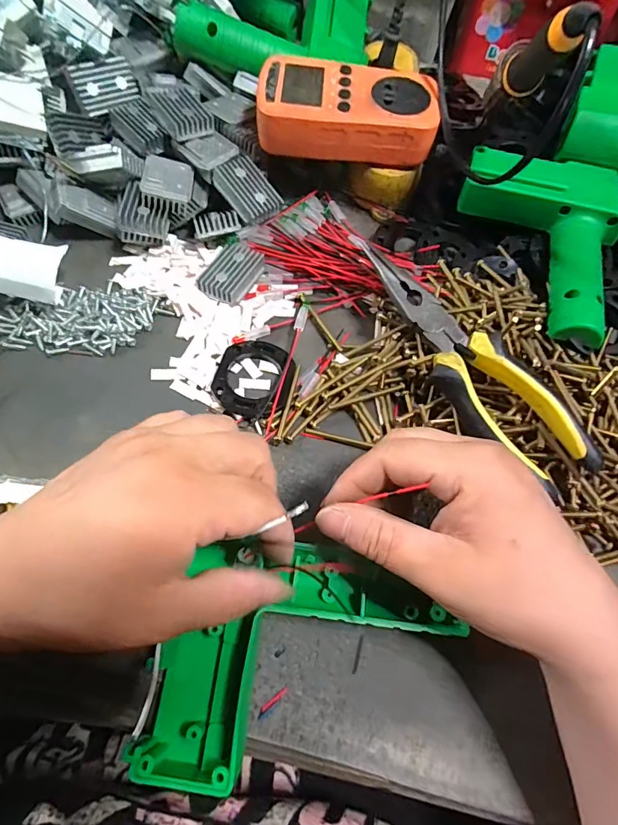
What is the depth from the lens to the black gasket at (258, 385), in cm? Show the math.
Edges: (212, 382), (292, 381)
Physical size parallel to the image plane ≈ 5.3 cm
Size in pixels = √((292 - 212)² + (382 - 381)²) = 80 px
Focal length ≈ 430 px
Depth = focal length · physical size / size in pixels = 430 · 5.3 / 80 = 28.5 cm
